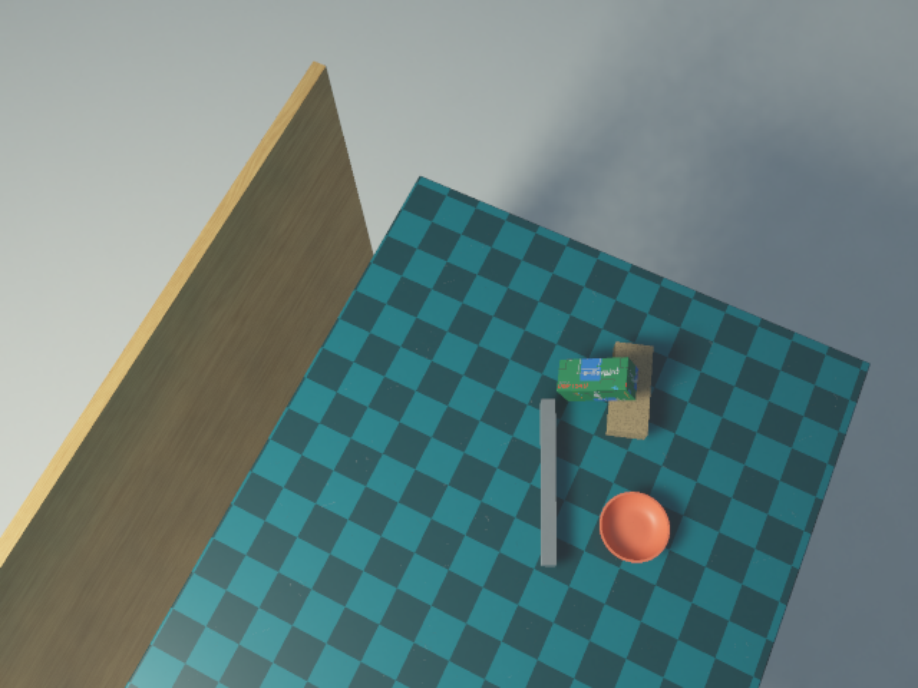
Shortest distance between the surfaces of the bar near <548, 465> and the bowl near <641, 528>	0.055m
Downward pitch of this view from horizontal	70 deg
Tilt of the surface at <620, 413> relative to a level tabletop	0 deg
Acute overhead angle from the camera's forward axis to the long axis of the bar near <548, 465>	5 deg
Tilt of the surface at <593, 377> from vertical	64 deg
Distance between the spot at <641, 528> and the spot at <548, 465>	0.146m
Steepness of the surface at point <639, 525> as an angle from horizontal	0 deg
